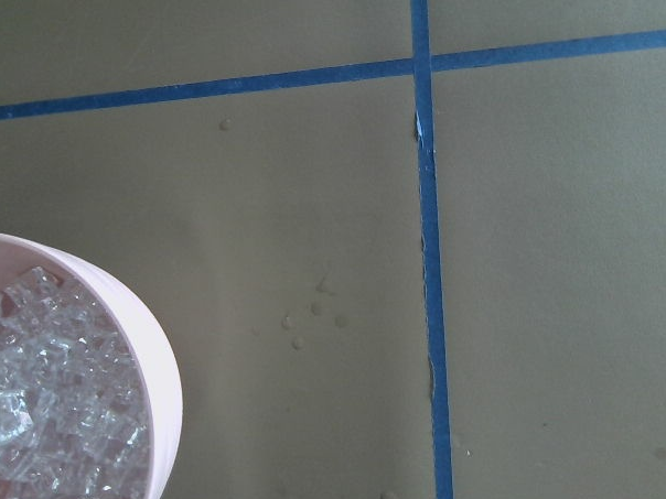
[request] Depth reading at the point at (274,193)? No need to be exact. Answer in a sentence.
[reply] From the viewpoint of this photo, the point at (274,193) is 0.33 m away.
[request] What's the straight distance from the point at (603,484) over to the point at (337,477)? No need to be exact. Answer in a sentence.
[reply] The point at (603,484) and the point at (337,477) sit about 0.16 m from each other.
[request] From this vantage point, how far off is the point at (415,56)? No need to be exact. Answer in a sentence.
[reply] The image puts the point at (415,56) at a depth of 0.32 m.
